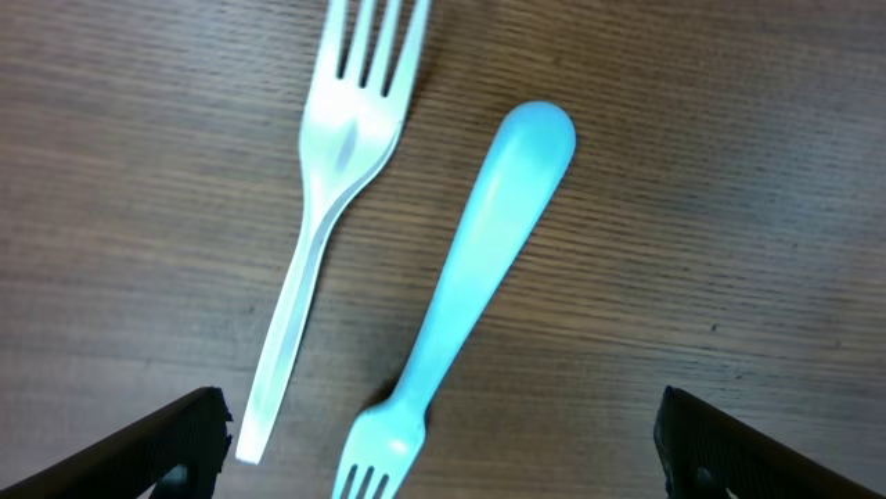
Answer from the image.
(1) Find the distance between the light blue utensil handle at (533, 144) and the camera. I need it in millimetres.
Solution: 127 mm
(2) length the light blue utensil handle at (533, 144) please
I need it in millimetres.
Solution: 106 mm
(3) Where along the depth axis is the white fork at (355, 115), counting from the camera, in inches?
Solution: 5.1 in
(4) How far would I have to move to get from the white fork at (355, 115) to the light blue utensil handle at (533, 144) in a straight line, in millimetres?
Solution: 52 mm
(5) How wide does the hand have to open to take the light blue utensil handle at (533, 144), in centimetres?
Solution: 1.9 cm
